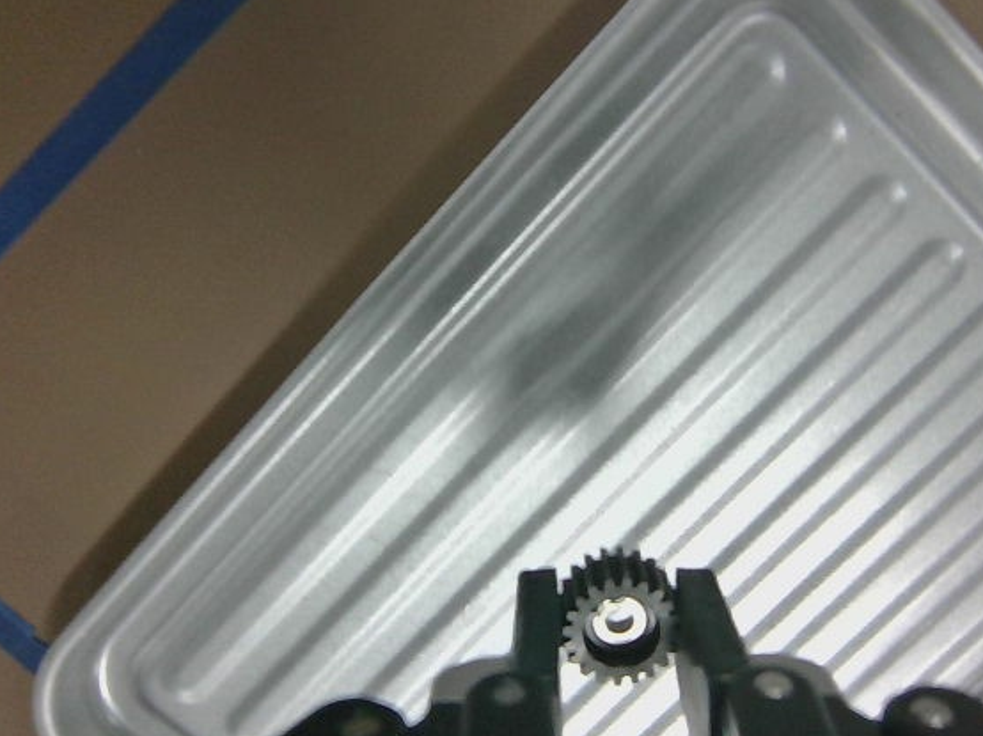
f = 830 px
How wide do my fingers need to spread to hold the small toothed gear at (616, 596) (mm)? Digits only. 18
